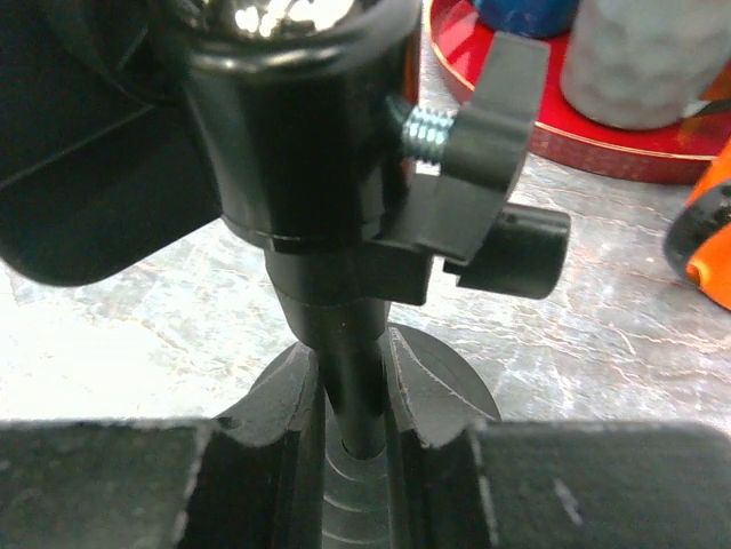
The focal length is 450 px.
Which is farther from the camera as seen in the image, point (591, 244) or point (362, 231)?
point (591, 244)

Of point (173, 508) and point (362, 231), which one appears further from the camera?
point (362, 231)

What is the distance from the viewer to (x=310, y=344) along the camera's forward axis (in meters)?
0.095

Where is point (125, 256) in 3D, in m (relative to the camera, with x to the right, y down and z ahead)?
(-0.045, -0.004, 0.085)

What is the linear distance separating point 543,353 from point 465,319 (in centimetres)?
3.8

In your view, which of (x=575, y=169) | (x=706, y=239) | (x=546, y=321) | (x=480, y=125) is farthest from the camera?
(x=575, y=169)

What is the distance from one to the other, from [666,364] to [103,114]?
0.752 ft

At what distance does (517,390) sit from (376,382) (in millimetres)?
109

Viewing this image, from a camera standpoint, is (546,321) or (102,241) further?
(546,321)

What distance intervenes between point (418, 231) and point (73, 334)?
0.229m

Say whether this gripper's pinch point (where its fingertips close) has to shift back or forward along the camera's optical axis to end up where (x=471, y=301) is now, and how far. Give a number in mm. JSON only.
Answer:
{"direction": "forward", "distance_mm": 75}

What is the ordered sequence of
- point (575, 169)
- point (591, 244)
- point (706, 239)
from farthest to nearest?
point (575, 169), point (591, 244), point (706, 239)

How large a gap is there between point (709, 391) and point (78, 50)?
0.243 meters

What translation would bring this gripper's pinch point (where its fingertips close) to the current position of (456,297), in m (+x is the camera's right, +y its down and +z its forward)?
(0.049, -0.010, 0.077)

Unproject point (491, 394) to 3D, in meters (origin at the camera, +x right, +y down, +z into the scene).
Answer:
(0.057, 0.052, 0.197)

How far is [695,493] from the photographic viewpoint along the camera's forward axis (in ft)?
0.101

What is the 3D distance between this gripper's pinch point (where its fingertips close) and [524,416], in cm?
9.2

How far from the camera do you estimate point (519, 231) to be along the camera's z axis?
0.066m

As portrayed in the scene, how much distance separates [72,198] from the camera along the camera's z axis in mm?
70

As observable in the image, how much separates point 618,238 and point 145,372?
253 millimetres

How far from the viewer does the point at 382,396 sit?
118 millimetres

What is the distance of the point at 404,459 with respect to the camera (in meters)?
0.068

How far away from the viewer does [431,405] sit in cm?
8.4

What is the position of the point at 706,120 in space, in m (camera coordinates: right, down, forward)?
(0.210, -0.095, 0.270)

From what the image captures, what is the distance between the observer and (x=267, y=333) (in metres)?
0.221

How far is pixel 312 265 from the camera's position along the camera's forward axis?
0.226 feet

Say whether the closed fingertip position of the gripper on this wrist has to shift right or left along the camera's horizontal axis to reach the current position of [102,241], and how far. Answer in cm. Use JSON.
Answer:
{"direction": "left", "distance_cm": 4.5}
